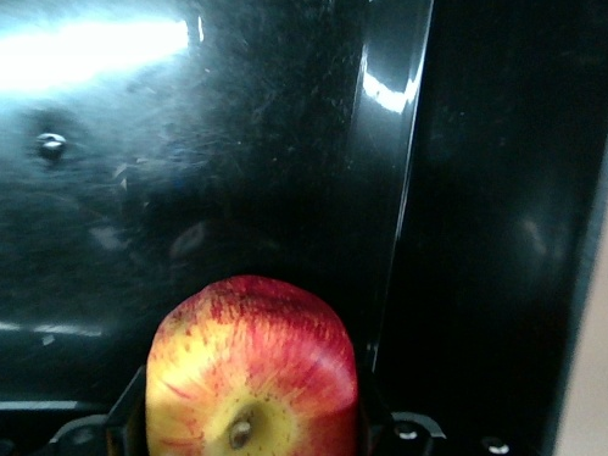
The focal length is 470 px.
depth reading for the spot at (x=573, y=126)	13.4 cm
the apple located at (x=250, y=391) ↔ the spot at (x=559, y=181) distance	10.5 cm
the spot at (x=377, y=156) z distance from camera	21.1 cm
range the spot at (x=377, y=156) to the spot at (x=463, y=377)	9.6 cm
camera-to-apple located at (x=250, y=391) distance	12.3 cm
camera-to-spot at (x=559, y=181) distance	13.8 cm
the spot at (x=247, y=424) camera depth	12.5 cm
